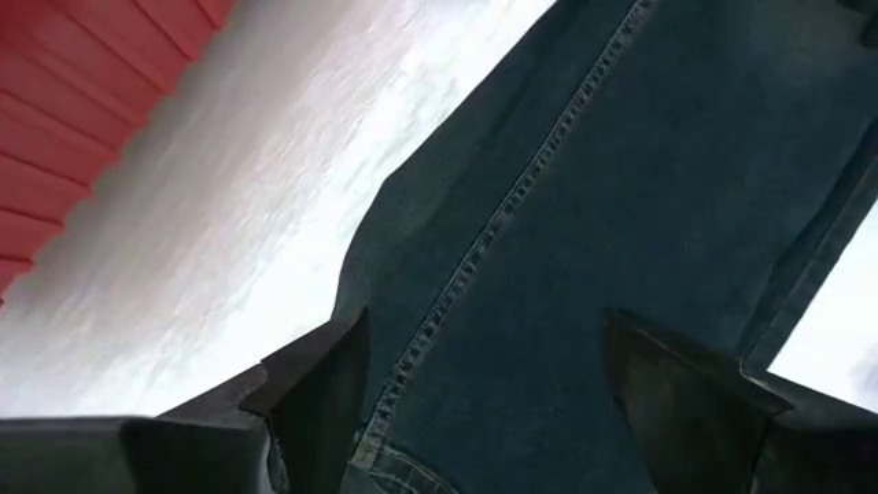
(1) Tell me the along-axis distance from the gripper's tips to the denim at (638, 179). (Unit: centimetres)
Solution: Close to 20.6 centimetres.
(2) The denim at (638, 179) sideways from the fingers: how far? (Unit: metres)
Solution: Looks like 0.123 metres right.
